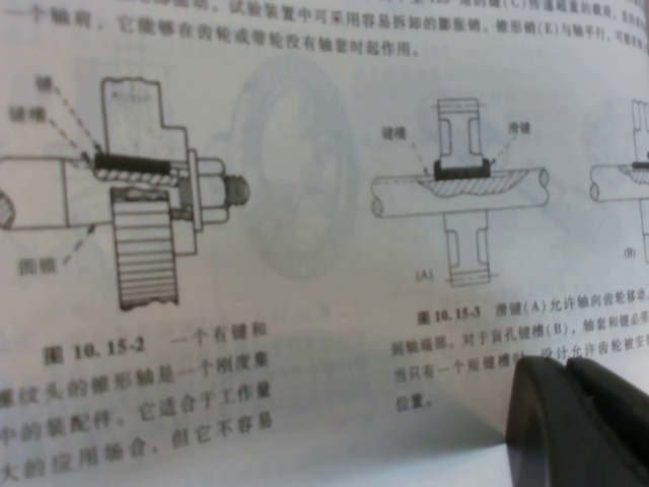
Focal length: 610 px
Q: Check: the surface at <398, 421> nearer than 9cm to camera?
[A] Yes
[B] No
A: [B] No
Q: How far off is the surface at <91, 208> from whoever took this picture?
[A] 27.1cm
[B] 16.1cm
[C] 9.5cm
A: [C] 9.5cm
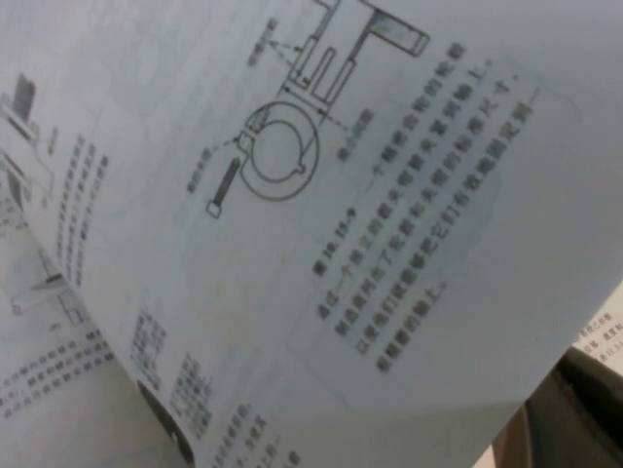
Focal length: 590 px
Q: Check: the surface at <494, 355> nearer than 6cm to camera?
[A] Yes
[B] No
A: [B] No
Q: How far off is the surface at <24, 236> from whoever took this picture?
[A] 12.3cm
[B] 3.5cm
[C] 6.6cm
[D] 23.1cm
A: [D] 23.1cm
